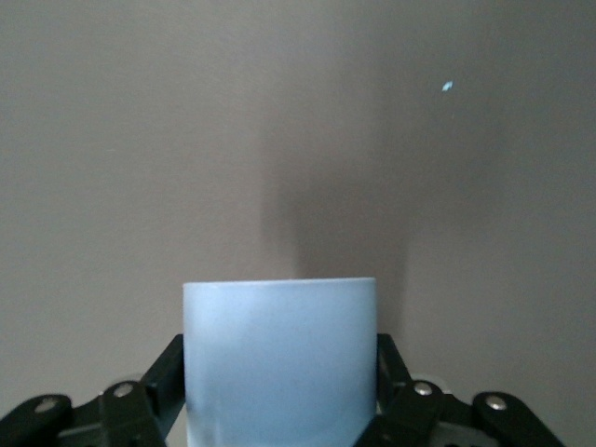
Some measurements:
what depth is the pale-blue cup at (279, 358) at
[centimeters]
11.5
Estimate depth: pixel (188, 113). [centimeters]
25.3
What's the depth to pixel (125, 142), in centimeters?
25.4
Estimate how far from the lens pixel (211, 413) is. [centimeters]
11.9
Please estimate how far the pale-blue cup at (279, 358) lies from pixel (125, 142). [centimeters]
20.9
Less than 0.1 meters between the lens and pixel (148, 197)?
no
